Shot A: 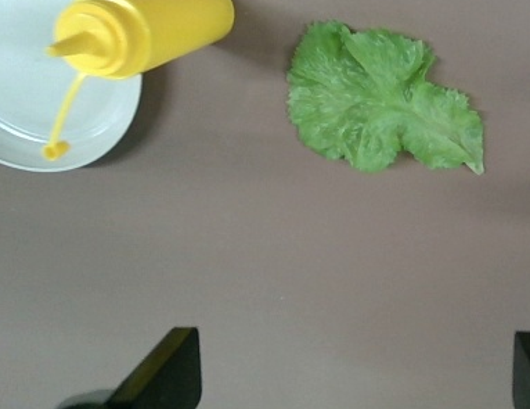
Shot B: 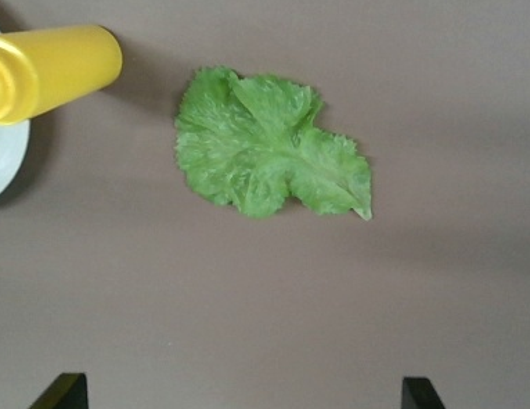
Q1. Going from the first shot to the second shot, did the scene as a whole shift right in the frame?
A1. no

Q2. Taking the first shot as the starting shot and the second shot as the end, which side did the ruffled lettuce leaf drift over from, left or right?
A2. right

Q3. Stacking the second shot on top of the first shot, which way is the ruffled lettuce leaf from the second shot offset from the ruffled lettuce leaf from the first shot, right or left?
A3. left

